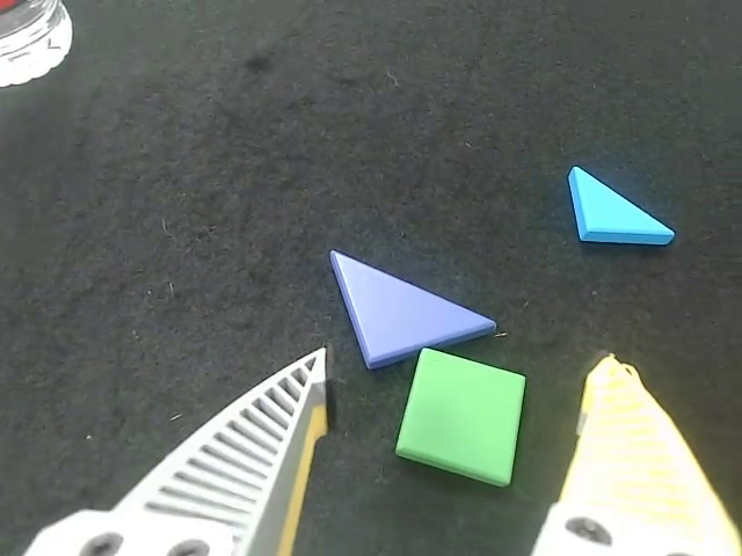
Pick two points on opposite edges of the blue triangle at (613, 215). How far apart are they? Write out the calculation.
Real span ≈ 2.2 cm
Edge pixels: (595, 242), (625, 198)
Apparent span = sqrt((625 - 595)^2 + (242 - 198)^2) = 53 px
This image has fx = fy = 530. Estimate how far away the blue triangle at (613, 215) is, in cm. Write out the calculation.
Distance from the camera = focal length * real span / apparent span = 530 * 2.2 / 53 = 22.0 cm
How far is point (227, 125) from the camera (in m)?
0.238
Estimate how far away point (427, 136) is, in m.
0.237
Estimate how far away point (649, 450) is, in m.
0.097
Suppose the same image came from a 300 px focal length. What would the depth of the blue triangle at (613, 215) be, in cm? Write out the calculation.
Distance from the camera = focal length * real span / apparent span = 300 * 2.2 / 53 = 12.5 cm
